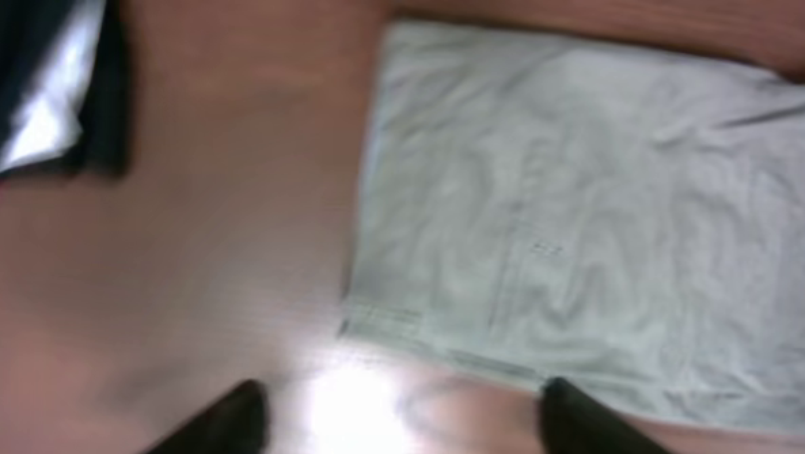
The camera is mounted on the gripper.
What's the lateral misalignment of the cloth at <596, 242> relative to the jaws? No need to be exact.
Just about 5 inches right.
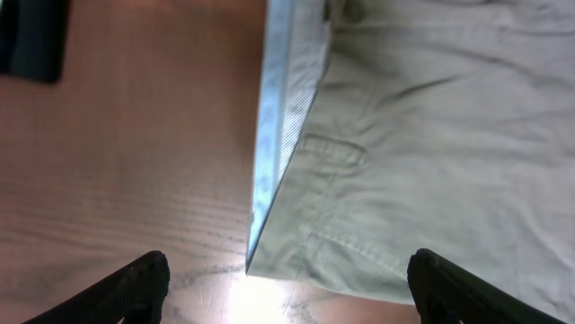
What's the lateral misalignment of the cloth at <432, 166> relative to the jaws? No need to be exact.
Just about 4 inches right.
